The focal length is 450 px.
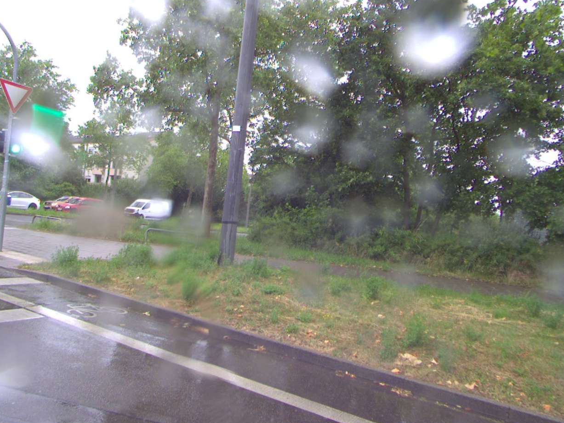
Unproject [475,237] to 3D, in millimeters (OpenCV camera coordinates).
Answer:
(6549, 881, 16021)

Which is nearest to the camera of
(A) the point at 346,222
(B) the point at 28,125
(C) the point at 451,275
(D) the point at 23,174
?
(C) the point at 451,275

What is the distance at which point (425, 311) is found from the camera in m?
7.49

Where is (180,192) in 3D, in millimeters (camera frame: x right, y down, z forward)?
(-16420, -2873, 72238)

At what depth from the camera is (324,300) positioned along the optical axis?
24.9 feet

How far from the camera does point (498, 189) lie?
610 inches

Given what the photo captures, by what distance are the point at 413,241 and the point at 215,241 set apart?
269 inches

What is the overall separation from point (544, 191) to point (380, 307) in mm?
9632

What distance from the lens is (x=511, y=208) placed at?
50.1 ft

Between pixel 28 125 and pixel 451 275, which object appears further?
pixel 28 125

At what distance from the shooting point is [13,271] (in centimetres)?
858

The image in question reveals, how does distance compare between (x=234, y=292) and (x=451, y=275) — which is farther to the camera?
(x=451, y=275)

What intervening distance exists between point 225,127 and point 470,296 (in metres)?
24.1

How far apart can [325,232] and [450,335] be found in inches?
479

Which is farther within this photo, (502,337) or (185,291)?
(185,291)

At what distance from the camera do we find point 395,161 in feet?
78.0

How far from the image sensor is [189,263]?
8.62 metres

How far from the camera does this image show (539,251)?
1377 centimetres

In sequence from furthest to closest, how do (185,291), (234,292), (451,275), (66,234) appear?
(66,234)
(451,275)
(234,292)
(185,291)

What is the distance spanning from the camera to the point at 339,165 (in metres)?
18.4

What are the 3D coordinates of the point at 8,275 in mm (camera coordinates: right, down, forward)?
(-5104, 1140, 8085)

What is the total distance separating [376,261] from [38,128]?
3565 centimetres

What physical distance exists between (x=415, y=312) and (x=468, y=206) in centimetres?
967
